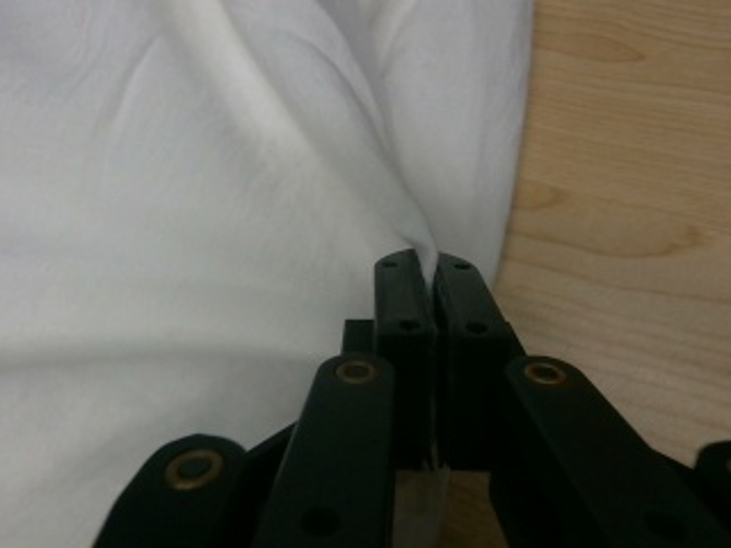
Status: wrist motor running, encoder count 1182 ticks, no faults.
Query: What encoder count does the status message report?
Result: The encoder count is 1182 ticks.
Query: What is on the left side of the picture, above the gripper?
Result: It is a piece of white cloth with soft folds.
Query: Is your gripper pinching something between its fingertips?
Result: Yes, it is.
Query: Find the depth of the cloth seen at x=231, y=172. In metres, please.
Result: 0.127 metres
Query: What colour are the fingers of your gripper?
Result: Black
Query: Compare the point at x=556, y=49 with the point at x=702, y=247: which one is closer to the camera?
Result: the point at x=702, y=247
